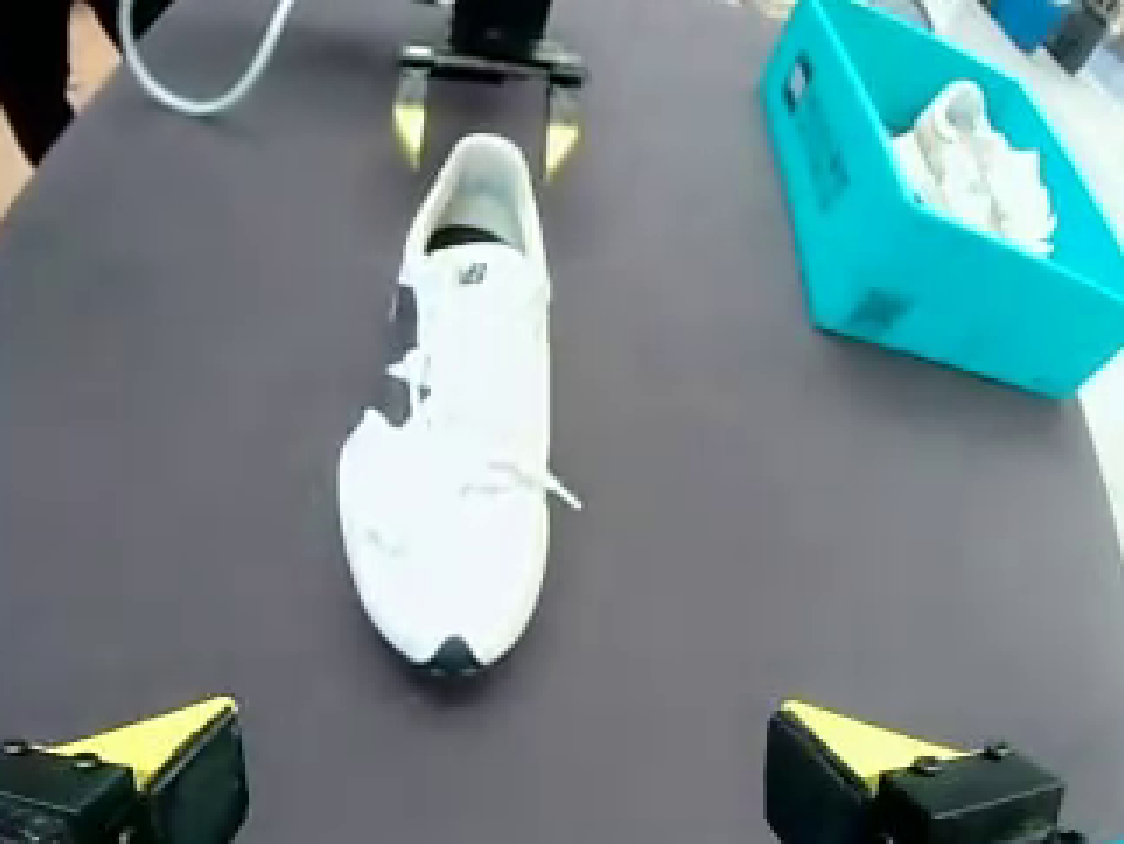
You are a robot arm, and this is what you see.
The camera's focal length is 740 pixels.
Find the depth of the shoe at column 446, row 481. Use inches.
13 in
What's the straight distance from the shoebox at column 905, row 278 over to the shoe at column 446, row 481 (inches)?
15 in
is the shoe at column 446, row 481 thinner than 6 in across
Yes
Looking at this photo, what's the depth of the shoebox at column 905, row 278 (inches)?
19 in
